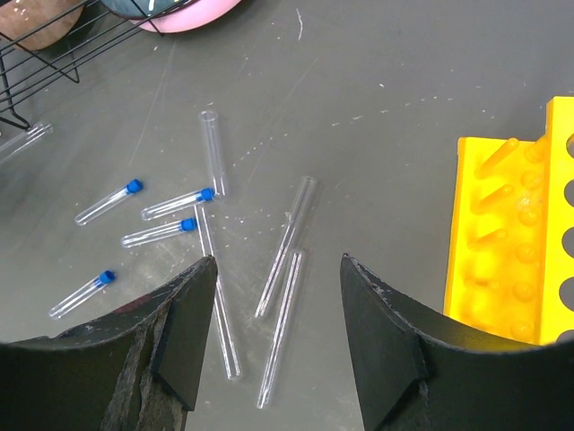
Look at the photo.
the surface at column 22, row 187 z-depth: 43.3 centimeters
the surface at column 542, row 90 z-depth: 32.5 centimeters
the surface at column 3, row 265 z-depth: 41.8 centimeters
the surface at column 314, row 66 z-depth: 37.8 centimeters
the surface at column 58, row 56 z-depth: 45.5 centimeters
